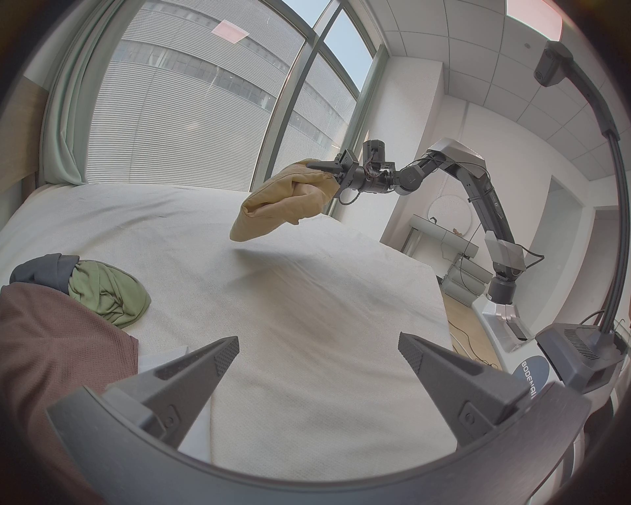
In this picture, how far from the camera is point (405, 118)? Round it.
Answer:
160 cm
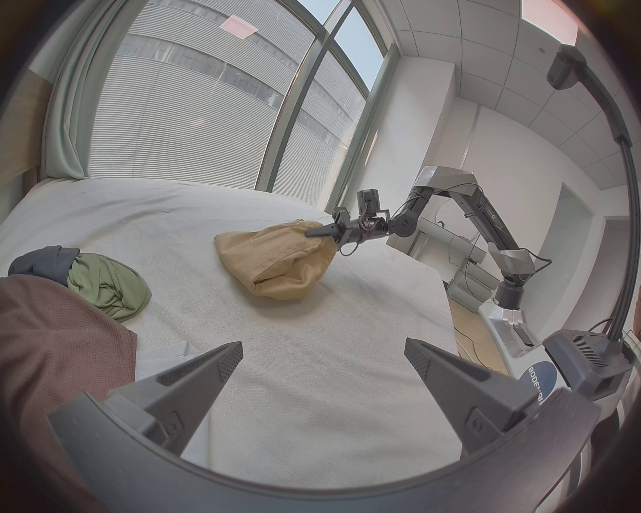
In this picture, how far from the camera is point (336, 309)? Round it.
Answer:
34 cm
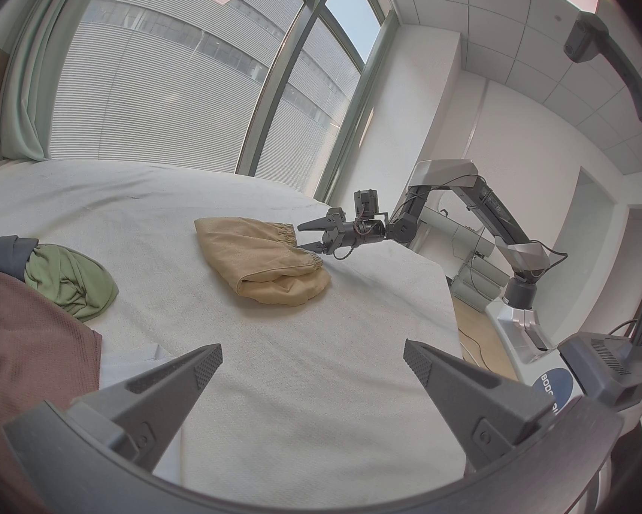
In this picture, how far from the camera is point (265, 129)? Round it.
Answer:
124 cm
